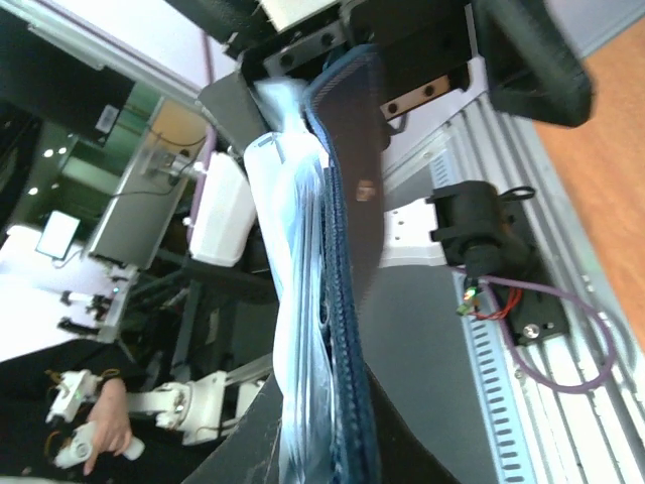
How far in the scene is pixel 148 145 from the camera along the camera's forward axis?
2.627 feet

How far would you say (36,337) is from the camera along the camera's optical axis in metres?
2.86

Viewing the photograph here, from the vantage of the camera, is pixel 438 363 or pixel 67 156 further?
pixel 67 156

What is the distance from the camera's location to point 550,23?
123 mm

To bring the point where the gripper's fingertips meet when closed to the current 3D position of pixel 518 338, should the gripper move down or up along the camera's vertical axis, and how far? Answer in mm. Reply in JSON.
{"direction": "down", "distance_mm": 78}

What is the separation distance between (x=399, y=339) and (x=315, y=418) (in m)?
0.56

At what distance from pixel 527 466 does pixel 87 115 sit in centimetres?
80.7

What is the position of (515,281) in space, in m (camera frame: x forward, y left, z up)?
(0.448, -0.223, -0.049)

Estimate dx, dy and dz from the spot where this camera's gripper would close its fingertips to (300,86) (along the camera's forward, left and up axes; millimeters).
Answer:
(88, 9, 105)

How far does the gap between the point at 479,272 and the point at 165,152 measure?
2.183ft

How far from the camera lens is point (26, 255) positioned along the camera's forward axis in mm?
2994

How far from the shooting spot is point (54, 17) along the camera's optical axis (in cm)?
54.7

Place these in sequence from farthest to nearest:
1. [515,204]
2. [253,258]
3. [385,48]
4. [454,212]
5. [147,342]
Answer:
[147,342] > [515,204] > [253,258] > [454,212] > [385,48]

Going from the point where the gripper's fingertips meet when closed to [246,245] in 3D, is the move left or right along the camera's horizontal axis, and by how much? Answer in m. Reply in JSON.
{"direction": "left", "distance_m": 0.089}

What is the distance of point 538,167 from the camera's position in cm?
51.8

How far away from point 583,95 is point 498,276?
374mm

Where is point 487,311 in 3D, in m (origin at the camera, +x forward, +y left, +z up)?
(0.487, -0.207, -0.089)

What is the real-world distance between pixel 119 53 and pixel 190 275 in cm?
37.1

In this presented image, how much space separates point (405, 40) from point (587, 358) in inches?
14.88

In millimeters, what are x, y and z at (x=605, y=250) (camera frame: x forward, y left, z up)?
(415, -302, -12)

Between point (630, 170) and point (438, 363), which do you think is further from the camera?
point (438, 363)

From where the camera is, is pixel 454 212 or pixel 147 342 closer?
pixel 454 212

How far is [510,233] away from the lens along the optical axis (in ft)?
1.36

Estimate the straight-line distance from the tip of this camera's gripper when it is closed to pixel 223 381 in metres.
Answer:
0.93

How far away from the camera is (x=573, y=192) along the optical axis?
0.47m

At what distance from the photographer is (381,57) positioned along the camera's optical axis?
173 millimetres

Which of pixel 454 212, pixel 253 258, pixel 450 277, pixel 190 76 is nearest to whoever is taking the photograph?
pixel 454 212
